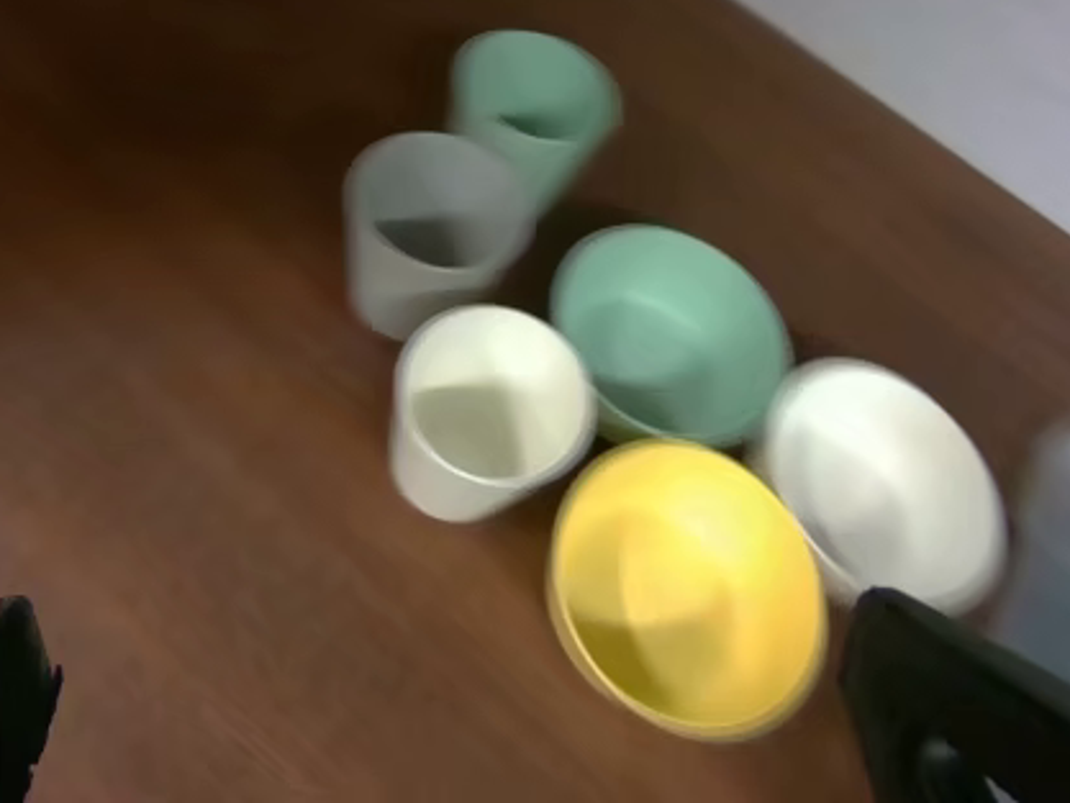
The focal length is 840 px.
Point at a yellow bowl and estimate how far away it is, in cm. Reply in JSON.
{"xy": [686, 596], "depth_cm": 38.9}
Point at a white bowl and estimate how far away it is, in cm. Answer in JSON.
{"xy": [868, 460], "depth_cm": 44.7}
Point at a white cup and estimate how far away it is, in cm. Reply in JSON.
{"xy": [496, 401], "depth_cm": 38.4}
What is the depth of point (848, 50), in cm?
60.7
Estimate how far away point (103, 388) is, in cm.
37.8
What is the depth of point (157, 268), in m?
0.413
